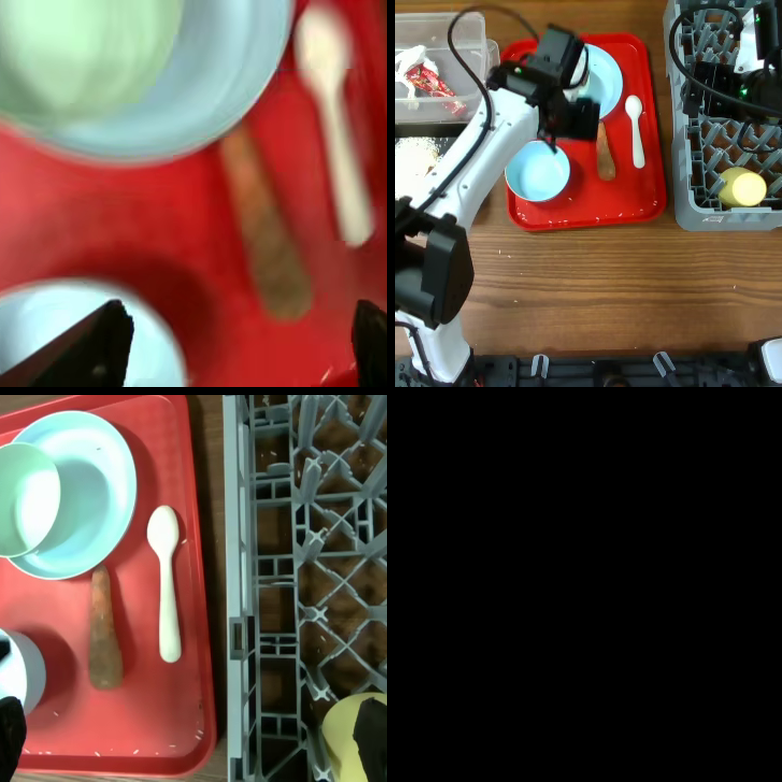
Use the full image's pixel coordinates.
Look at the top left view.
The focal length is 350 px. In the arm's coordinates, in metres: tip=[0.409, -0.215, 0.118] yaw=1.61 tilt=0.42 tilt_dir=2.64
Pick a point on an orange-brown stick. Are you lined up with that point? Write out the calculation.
Orange-brown stick: at (264, 250)
Spot straight below the gripper: (195, 229)
Offset right in the picture: about 0.041 m
Offset up in the picture: about -0.012 m
Picture right, in the arm's axes = (cos(yaw), sin(yaw)) = (cos(1.61), sin(1.61)) = (-0.039, 0.999)
Picture up, in the arm's axes = (-sin(yaw), cos(yaw)) = (-0.999, -0.039)
Move = offset right * picture right + offset up * picture up = 0.041 * (-0.039, 0.999) + (-0.012) * (-0.999, -0.039) = (0.010, 0.041) m
Target = tip + move = (0.409, -0.215) + (0.010, 0.041) = (0.419, -0.174) m
Distance to move = sqrt(0.010^2 + 0.041^2) = 0.042 m
Lined up (within 0.02 m)? 0.042 >= 0.02, so no
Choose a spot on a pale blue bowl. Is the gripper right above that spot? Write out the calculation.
Pale blue bowl: at (26, 333)
Spot straight below the gripper: (195, 229)
Offset right in the picture: about -0.098 m
Offset up in the picture: about -0.058 m
Picture right, in the arm's axes = (cos(yaw), sin(yaw)) = (cos(1.61), sin(1.61)) = (-0.039, 0.999)
Picture up, in the arm's axes = (-sin(yaw), cos(yaw)) = (-0.999, -0.039)
Move = offset right * picture right + offset up * picture up = -0.098 * (-0.039, 0.999) + (-0.058) * (-0.999, -0.039) = (0.062, -0.096) m
Target = tip + move = (0.409, -0.215) + (0.062, -0.096) = (0.471, -0.311) m
Distance to move = sqrt(0.062^2 + (-0.096)^2) = 0.114 m
Lined up (within 0.02 m)? 0.114 >= 0.02, so no
